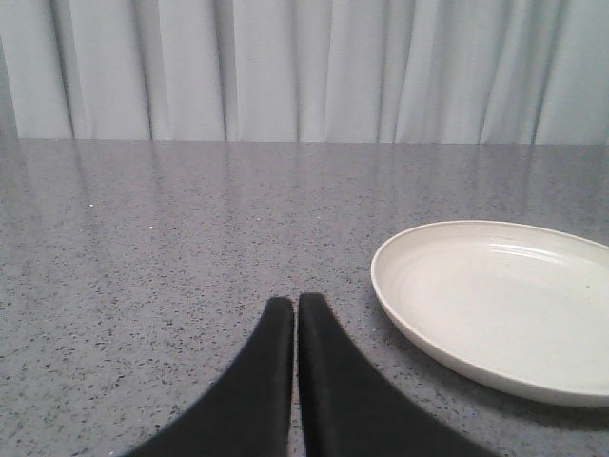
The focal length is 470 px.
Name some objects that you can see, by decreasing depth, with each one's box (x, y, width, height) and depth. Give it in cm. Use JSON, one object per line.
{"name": "white curtain", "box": [0, 0, 609, 144], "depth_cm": 71.0}
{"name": "white plate", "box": [371, 221, 238, 186], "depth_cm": 31.5}

